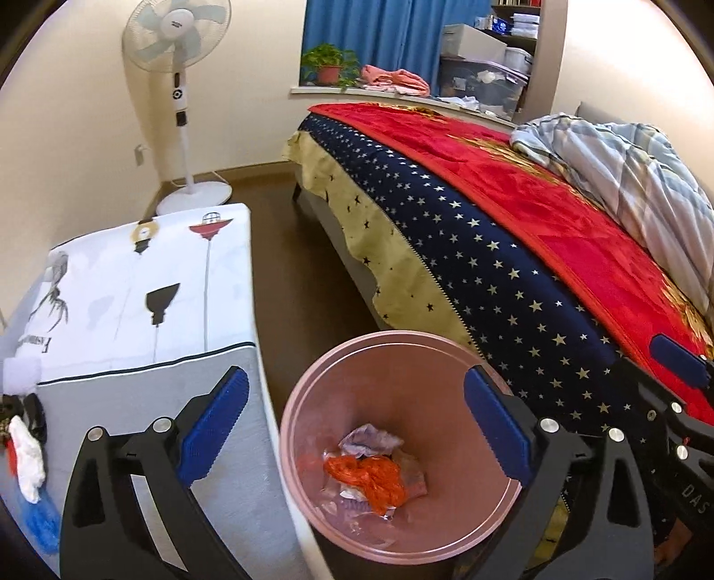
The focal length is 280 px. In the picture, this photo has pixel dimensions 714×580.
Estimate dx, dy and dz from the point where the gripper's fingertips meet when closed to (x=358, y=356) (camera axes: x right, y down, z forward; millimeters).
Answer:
(1, 37, 167)

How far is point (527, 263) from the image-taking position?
23.6 cm

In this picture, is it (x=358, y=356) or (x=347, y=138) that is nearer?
(x=358, y=356)

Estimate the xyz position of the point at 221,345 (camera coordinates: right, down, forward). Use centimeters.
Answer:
(-14.0, 5.5, 25.5)

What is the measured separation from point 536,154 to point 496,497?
827 millimetres

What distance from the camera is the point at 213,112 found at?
1.02m

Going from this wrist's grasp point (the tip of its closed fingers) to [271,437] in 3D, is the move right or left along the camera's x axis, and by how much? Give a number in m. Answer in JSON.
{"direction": "left", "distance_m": 0.073}

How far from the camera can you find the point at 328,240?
3.439ft

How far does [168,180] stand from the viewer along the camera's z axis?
1139mm

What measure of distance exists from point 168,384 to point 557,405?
0.38m

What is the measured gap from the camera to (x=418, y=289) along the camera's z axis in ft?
1.26

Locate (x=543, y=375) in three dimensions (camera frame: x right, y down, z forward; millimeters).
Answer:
(183, 83, 216)

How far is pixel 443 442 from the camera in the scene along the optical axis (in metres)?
0.35

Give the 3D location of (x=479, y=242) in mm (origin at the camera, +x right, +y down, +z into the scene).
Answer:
(133, -53, 277)

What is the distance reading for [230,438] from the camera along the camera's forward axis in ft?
0.63

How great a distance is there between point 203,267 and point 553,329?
417 millimetres

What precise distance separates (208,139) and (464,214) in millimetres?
1385

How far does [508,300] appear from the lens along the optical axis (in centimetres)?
24.9

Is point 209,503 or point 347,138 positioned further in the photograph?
point 347,138

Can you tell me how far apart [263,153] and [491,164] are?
1306 mm

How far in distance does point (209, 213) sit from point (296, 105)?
1.14 meters

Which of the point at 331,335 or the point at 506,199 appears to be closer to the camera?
the point at 506,199

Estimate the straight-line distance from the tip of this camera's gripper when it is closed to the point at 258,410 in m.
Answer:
0.14

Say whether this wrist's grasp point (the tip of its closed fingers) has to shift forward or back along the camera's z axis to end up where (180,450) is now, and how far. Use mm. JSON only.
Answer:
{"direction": "back", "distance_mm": 75}

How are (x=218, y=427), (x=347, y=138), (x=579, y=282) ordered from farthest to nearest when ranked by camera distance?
1. (x=347, y=138)
2. (x=579, y=282)
3. (x=218, y=427)

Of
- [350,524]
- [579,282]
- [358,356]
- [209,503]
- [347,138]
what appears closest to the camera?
[209,503]

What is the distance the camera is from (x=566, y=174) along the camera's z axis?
526 mm
